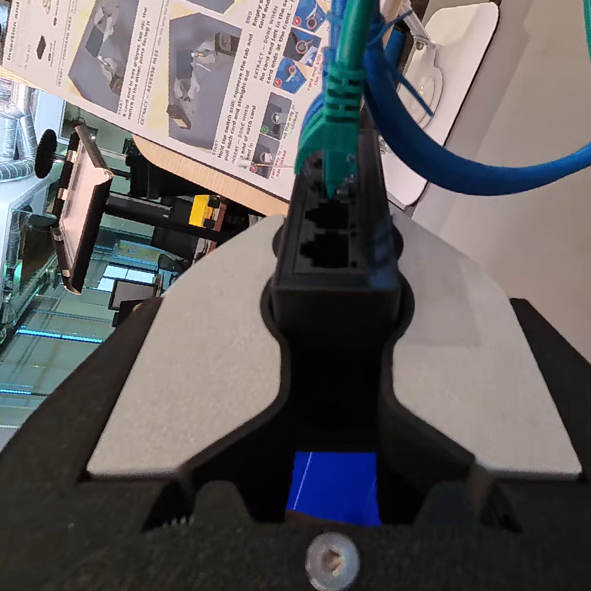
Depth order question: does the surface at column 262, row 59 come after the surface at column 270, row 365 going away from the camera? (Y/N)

Y.

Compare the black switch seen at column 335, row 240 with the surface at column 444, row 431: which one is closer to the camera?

The surface at column 444, row 431.

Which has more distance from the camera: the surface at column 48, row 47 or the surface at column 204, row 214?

The surface at column 204, row 214.

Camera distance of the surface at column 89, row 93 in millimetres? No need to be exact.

501 millimetres.

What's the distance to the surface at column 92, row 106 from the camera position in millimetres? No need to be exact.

504 millimetres.

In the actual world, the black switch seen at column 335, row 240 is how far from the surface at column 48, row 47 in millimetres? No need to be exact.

581 millimetres.

